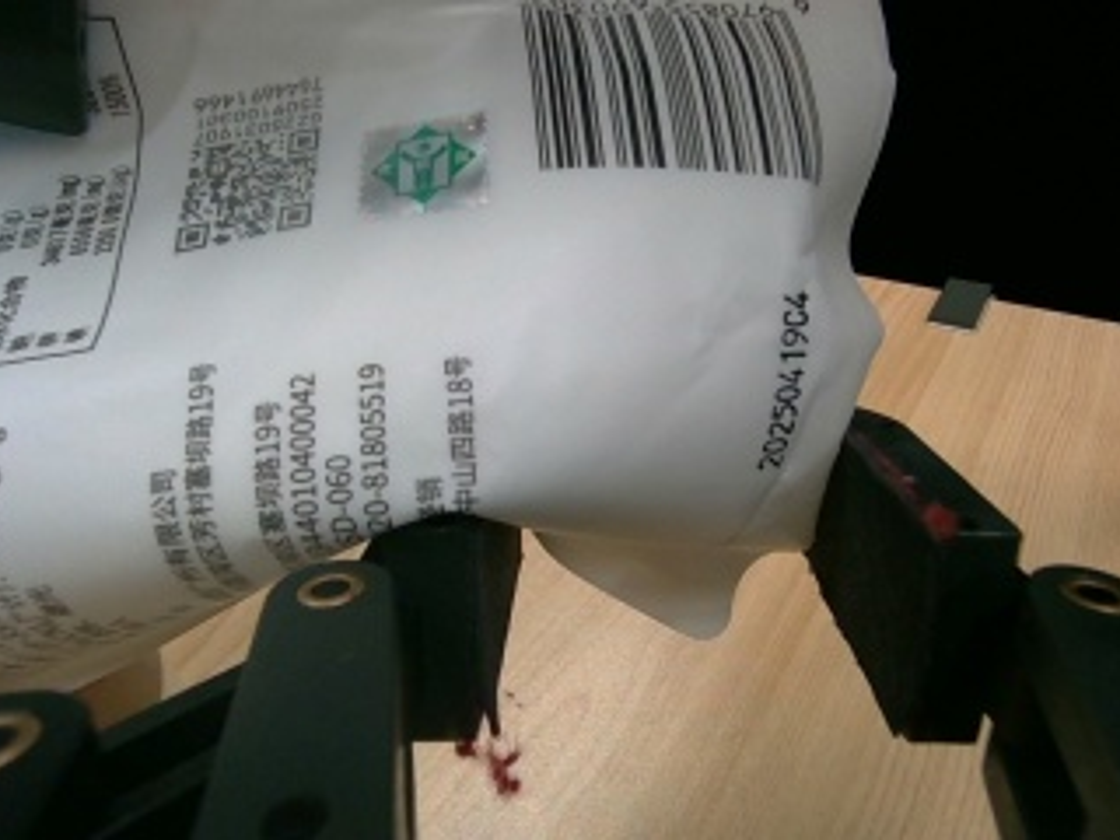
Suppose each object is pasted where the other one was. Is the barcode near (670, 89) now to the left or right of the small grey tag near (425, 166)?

left

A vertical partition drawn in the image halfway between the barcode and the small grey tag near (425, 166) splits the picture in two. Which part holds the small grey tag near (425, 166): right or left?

left

